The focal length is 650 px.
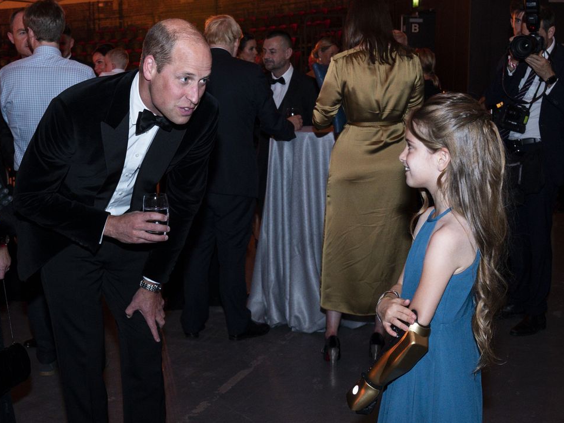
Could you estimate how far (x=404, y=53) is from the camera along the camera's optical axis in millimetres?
3406

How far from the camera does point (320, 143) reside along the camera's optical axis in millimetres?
3877

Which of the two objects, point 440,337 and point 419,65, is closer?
point 440,337

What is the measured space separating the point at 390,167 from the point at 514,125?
32.2 inches

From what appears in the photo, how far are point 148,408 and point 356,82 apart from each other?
192cm

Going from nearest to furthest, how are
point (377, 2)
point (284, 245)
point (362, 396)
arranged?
point (362, 396) → point (377, 2) → point (284, 245)

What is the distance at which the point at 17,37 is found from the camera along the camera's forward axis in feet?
12.9

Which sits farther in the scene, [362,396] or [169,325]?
[169,325]

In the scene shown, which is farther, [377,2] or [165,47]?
[377,2]

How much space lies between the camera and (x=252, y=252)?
19.7 feet

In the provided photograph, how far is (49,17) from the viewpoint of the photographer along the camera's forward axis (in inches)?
134

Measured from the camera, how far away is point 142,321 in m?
2.29

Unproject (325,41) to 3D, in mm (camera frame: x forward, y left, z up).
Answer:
(6259, -418, 1634)

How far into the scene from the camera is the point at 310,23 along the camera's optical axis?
12.2 metres

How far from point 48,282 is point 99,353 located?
1.02 feet

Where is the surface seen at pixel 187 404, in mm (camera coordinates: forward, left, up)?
(3032, 441, -899)

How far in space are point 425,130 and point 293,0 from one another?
40.3 ft

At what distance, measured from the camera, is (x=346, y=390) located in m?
3.17

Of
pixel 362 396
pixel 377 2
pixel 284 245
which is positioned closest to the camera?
pixel 362 396

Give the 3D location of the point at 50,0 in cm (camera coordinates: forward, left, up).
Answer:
(343, 122, 111)

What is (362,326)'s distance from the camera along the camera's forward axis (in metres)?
4.06

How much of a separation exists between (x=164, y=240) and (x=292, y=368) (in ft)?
5.28

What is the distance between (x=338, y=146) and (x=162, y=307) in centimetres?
156
